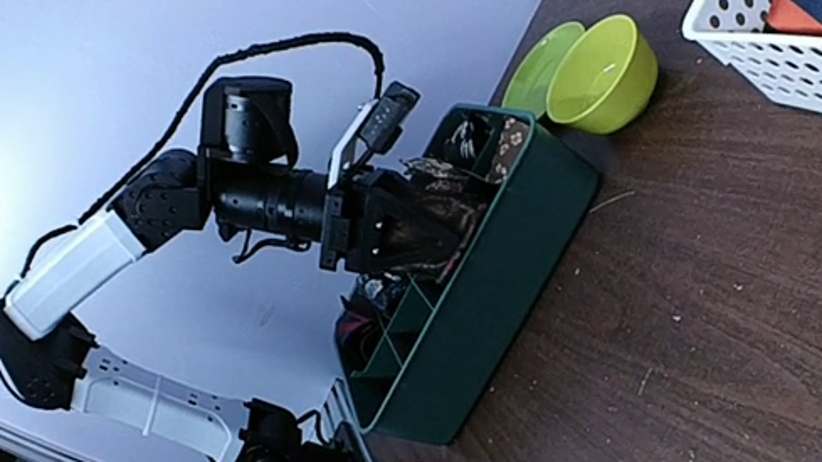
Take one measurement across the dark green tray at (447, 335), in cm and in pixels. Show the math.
Actual span ≈ 29.0 cm
Edges: (365, 432), (537, 126)
Apparent span = sqrt((537 - 365)^2 + (432 - 126)^2) = 351 px
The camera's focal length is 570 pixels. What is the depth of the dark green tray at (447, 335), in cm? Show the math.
Distance = focal length * actual span / apparent span = 570 * 29.0 / 351 = 47.1 cm
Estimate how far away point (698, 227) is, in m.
0.347
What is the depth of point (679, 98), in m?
0.410
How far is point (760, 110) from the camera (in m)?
0.329
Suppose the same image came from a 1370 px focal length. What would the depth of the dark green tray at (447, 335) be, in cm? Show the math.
Distance = focal length * actual span / apparent span = 1370 * 29.0 / 351 = 113.2 cm
